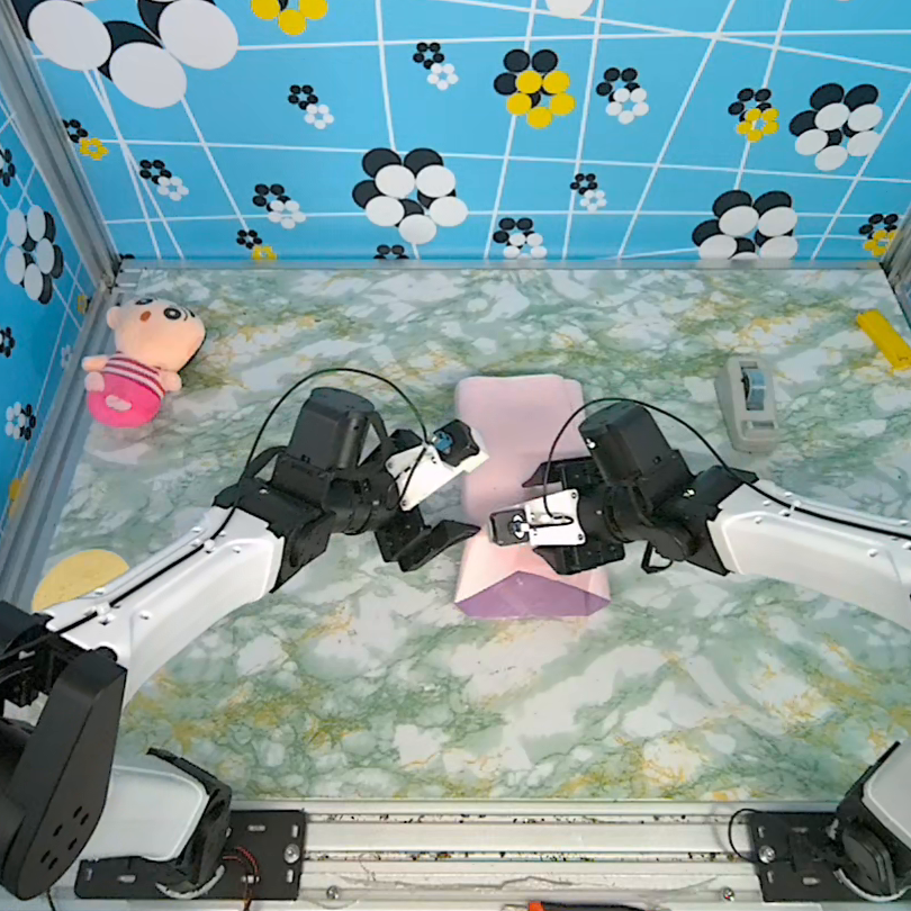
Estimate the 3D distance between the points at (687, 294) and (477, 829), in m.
0.744
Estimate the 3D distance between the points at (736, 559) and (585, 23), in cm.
65.1
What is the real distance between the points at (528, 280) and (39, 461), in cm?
70.7
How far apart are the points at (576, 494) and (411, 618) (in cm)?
24.0
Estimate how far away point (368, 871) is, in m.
0.748
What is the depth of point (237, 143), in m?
1.108
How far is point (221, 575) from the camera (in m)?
0.557
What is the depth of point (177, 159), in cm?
113.3
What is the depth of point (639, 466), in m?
0.710
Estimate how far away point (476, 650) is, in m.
0.876
